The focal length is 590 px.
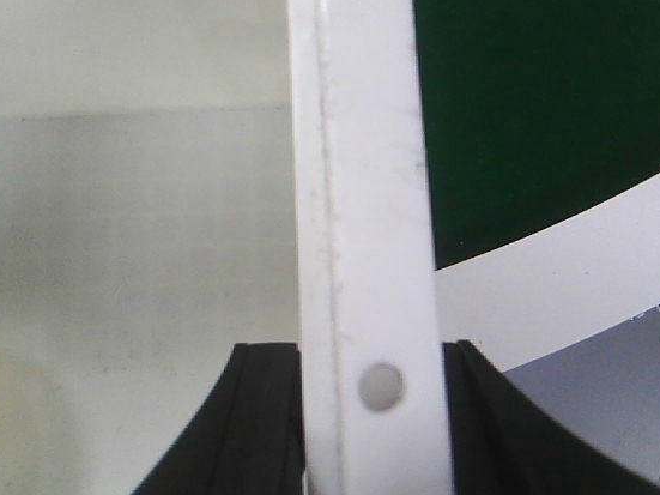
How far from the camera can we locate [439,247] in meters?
0.42

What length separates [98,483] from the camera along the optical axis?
0.29 metres

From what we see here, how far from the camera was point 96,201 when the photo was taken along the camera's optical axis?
1.064 ft

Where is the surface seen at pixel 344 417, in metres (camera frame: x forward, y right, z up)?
(0.084, 0.002, -0.024)

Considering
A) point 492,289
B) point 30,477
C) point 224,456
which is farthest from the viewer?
point 492,289

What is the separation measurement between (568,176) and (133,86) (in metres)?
0.30

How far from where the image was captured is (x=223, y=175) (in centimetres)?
32.2

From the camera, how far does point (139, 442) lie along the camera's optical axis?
29.6 centimetres

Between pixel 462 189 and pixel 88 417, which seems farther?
pixel 462 189

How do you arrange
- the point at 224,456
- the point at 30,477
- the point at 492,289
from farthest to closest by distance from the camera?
the point at 492,289, the point at 30,477, the point at 224,456

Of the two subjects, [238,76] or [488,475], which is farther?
[238,76]

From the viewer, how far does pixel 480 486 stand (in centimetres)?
8.1

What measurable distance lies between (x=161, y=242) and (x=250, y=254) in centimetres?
4.8

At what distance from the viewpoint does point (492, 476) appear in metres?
0.08

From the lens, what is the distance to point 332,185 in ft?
0.30

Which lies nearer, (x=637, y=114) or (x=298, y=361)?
(x=298, y=361)

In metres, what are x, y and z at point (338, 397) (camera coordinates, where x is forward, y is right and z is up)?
(0.086, 0.001, -0.021)

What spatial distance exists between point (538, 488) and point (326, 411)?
32 millimetres

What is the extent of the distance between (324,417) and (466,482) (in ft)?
0.07

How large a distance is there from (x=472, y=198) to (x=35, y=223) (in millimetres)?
283

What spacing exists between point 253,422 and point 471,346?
0.143ft

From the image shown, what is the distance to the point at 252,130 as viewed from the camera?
32.8 centimetres

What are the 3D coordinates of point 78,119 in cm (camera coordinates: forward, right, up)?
(33.5, -13.9, 7.1)
